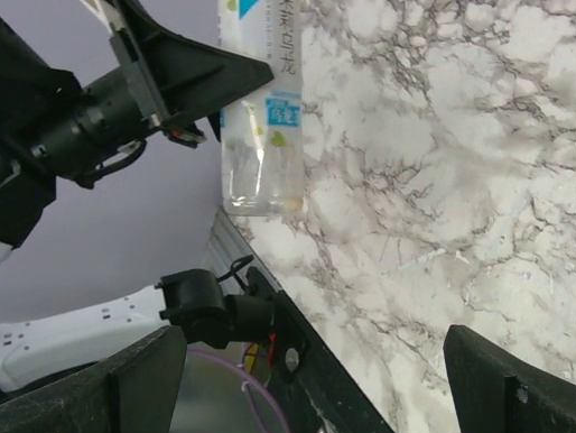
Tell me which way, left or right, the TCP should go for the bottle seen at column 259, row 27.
left

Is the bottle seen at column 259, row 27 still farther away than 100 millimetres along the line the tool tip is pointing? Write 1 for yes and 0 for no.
1

